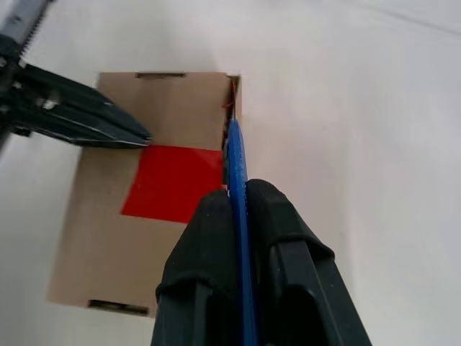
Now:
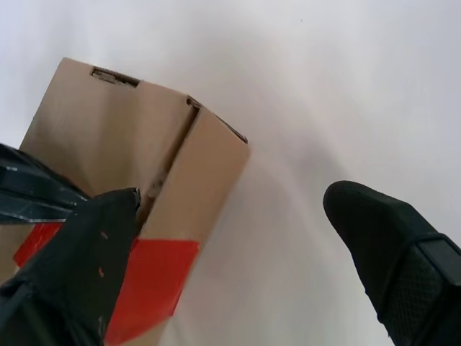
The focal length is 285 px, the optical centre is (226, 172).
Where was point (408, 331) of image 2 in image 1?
on the gripper
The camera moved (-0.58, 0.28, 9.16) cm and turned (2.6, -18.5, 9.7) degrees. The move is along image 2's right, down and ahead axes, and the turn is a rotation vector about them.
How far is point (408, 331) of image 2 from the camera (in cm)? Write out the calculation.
In image 1: it moves with the camera, so can't triangulate
Estimated depth ≈ 6.2 cm
